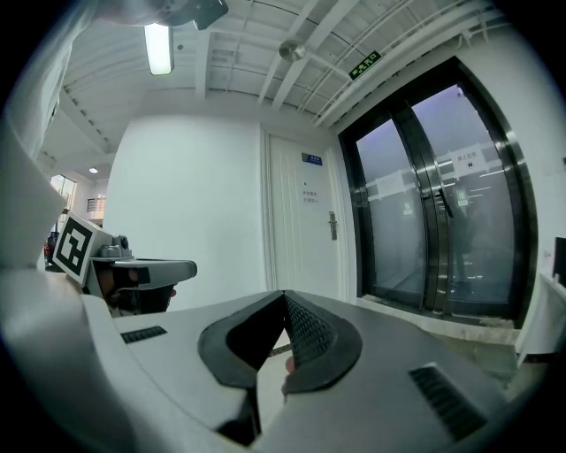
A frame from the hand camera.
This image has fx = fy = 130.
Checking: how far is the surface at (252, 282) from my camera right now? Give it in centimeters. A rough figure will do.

105 cm

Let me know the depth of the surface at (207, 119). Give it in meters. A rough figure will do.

0.99 m

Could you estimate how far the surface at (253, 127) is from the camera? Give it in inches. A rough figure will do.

47 in

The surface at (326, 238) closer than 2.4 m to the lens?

yes

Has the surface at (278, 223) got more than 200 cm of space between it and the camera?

no

